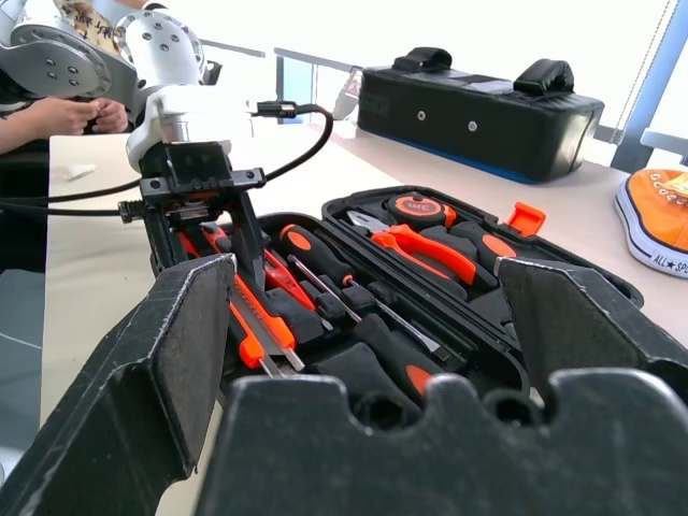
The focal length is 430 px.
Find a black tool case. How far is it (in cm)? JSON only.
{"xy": [521, 129], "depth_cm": 56.5}
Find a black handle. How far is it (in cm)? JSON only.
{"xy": [548, 75], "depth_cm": 58.6}
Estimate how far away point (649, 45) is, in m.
0.771
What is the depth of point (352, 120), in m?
0.825
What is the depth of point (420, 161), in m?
0.633
